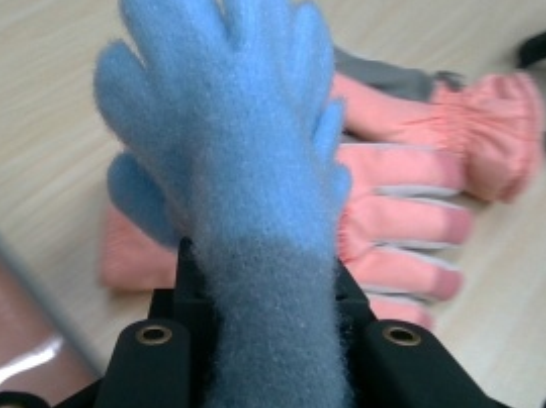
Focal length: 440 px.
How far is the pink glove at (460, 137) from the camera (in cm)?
26.4
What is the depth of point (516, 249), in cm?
28.4
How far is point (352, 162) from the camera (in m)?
0.23
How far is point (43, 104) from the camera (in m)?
0.30
